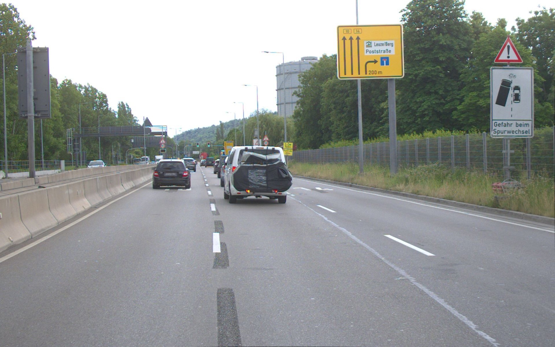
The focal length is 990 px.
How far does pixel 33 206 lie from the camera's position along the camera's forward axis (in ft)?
60.8

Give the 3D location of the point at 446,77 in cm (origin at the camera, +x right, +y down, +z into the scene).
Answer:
(1254, -674, 7255)

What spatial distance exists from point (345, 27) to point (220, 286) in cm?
3509

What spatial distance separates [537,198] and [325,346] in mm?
17151

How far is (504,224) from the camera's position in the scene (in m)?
21.8

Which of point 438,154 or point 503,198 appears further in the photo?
point 438,154

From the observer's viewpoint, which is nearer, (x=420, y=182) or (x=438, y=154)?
(x=420, y=182)

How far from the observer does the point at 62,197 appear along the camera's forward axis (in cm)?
2235

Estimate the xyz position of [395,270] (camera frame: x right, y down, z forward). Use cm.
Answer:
(162, 135, 1344)

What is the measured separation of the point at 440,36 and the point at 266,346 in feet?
224

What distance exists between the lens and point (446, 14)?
7396 centimetres

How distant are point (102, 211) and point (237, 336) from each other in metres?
18.6

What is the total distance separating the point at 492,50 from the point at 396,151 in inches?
708

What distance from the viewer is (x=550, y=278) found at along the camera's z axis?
1243cm

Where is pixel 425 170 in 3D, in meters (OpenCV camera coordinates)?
(6.37, 0.03, 42.03)

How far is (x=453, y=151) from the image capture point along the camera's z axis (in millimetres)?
40630

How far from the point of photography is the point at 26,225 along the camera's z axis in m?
17.5

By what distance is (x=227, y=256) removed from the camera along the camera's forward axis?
49.4ft

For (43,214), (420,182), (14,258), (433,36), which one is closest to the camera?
(14,258)

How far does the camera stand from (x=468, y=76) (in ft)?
243

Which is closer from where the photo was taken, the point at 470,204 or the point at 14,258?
the point at 14,258

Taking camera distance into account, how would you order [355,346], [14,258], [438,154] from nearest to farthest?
[355,346], [14,258], [438,154]

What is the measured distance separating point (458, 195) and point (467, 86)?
44801mm
